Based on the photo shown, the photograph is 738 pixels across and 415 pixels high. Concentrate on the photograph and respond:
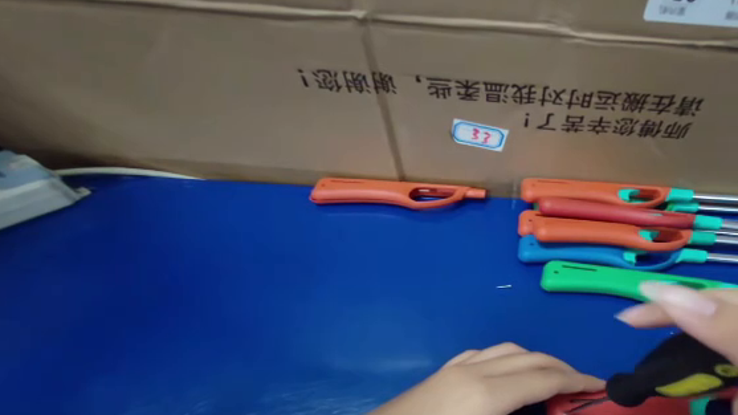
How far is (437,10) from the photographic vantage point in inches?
12.12

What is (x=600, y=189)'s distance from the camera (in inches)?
13.49

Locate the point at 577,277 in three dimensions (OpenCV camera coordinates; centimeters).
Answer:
(14.8, 6.1, 28.6)

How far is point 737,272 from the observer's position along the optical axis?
276 millimetres

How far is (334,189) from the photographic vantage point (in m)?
0.419

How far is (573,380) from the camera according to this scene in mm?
181

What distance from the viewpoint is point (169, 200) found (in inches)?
18.73

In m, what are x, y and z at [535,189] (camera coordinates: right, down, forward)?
(0.136, -0.025, 0.355)

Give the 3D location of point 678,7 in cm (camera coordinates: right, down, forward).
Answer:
(17.7, -15.5, 25.0)

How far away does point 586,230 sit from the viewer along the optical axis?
0.992ft

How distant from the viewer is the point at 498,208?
390 mm

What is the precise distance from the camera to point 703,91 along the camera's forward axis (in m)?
0.279
